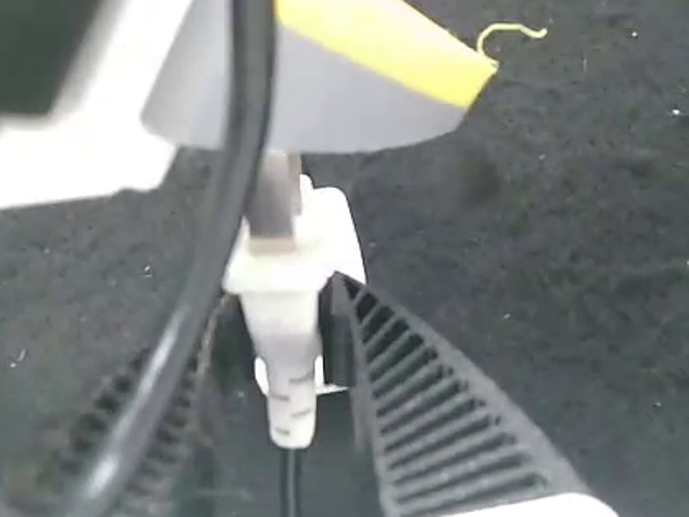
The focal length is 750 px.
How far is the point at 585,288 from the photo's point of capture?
0.662 ft

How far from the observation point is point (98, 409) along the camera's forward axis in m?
0.09

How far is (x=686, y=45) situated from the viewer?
22.4 centimetres

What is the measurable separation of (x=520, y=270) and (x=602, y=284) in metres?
0.02

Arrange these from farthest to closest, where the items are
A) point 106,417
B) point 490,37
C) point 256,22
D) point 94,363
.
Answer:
point 490,37, point 94,363, point 106,417, point 256,22

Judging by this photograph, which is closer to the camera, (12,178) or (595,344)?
(12,178)

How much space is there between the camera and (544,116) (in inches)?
8.55

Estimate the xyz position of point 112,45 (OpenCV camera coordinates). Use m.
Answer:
(-0.024, -0.022, 0.076)

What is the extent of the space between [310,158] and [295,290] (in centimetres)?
10.4

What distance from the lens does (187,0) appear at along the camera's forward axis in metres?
0.07

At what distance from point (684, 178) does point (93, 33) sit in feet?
0.60

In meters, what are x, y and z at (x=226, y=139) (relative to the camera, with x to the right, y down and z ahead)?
(-0.013, -0.013, 0.081)

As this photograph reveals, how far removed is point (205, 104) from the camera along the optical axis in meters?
0.08

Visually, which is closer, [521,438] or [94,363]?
[521,438]

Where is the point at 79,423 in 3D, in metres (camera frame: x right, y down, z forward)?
(-0.032, 0.020, 0.092)

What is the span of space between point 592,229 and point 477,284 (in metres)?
0.04

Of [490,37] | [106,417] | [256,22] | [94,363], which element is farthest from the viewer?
[490,37]

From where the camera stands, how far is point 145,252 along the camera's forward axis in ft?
0.67

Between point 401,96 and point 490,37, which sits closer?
point 401,96

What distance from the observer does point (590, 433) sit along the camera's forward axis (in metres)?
0.19

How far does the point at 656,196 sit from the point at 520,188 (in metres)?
0.04

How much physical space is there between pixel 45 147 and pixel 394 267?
13.3 cm

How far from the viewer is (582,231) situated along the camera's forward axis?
0.678ft
